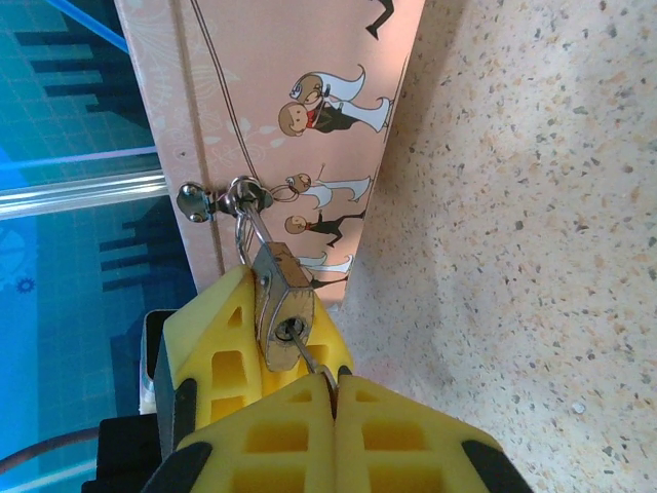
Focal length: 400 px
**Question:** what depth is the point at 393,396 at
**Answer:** 3.1 inches from the camera.

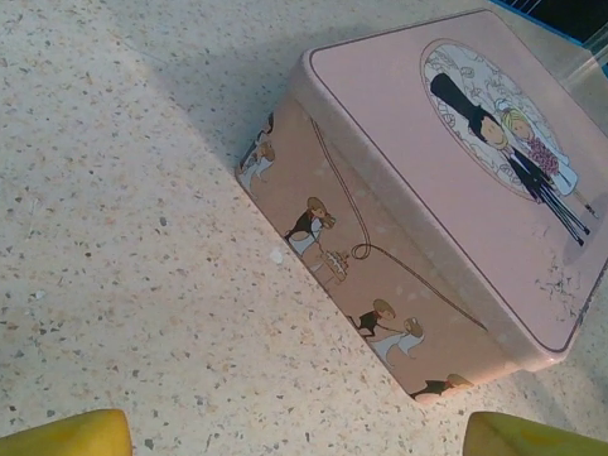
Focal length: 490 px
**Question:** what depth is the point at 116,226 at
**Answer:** 9.0 inches from the camera.

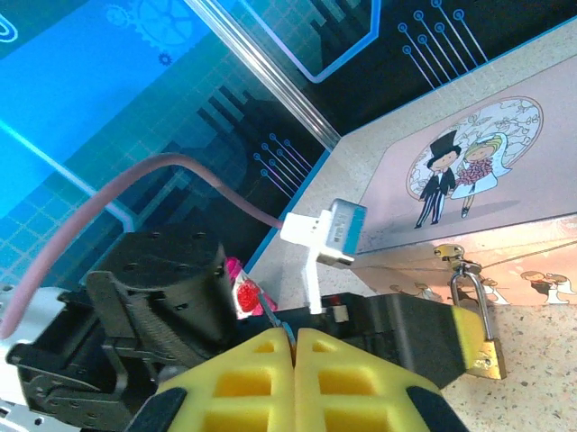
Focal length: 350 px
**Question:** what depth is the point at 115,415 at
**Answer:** 8.1 inches from the camera.

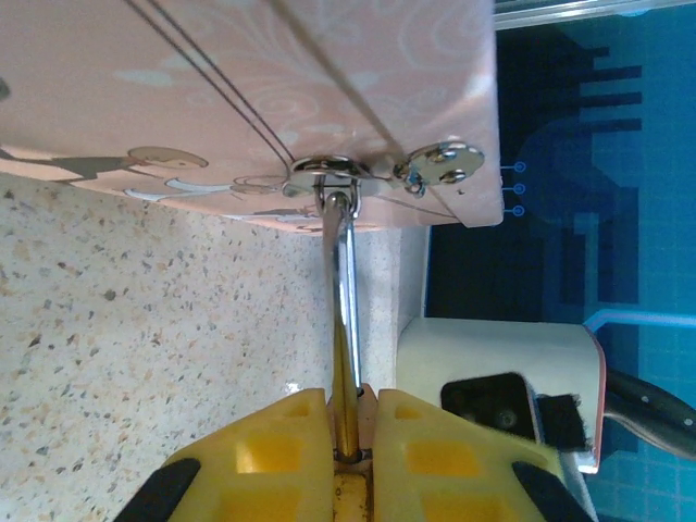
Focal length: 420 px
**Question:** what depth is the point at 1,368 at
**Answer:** 3.8 inches from the camera.

